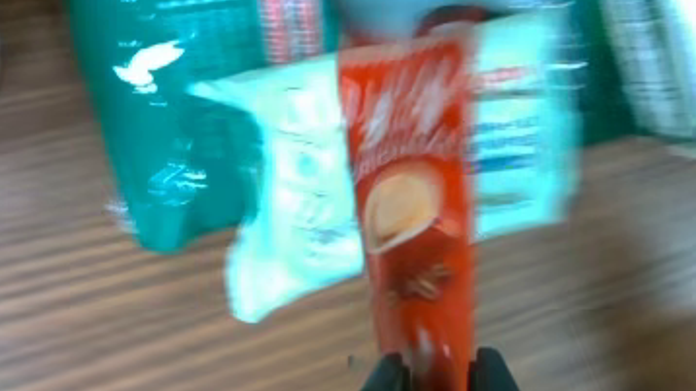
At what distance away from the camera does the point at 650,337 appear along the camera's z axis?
0.282m

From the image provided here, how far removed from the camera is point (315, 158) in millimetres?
198

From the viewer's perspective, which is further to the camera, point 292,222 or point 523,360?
point 523,360

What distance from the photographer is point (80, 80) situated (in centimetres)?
20.5

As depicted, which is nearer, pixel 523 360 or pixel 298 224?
pixel 298 224

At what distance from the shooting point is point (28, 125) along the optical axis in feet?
0.670

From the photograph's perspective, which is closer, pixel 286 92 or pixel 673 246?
pixel 286 92

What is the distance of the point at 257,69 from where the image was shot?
0.634ft

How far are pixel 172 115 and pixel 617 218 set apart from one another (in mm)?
185

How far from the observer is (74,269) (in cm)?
21.6

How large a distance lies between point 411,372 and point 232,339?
0.524 ft

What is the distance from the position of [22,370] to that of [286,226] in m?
0.096

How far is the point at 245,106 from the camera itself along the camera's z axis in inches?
7.63

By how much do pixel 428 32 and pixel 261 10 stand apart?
0.054 meters

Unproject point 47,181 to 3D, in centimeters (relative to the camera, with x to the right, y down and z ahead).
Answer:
(-9.1, -0.5, 20.9)

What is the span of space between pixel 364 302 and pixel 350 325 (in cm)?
1.0

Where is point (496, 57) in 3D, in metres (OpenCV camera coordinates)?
(0.050, -0.046, 0.205)

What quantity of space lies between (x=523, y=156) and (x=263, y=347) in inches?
4.56

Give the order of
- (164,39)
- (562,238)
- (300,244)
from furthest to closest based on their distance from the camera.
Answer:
1. (562,238)
2. (300,244)
3. (164,39)

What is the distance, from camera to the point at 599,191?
0.258 meters

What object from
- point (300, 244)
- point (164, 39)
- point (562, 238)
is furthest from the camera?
point (562, 238)

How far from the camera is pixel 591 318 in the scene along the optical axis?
0.271 m

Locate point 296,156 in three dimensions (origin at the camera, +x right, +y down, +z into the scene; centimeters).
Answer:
(-1.5, -1.2, 19.8)
